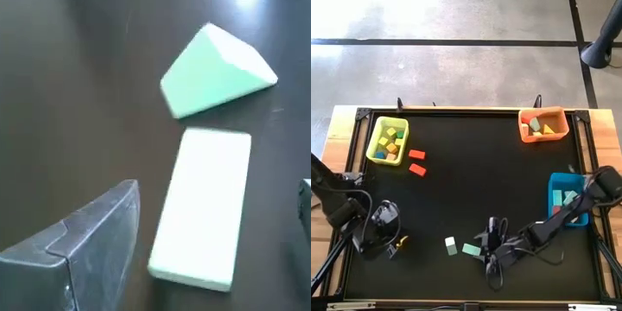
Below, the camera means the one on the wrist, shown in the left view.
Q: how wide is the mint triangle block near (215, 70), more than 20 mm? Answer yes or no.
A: Yes.
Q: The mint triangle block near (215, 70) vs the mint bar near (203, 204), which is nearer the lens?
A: The mint bar is in front.
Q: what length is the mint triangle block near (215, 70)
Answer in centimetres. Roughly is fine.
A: Maybe 6 cm.
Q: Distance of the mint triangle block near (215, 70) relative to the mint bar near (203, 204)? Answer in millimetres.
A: That's roughly 69 mm.
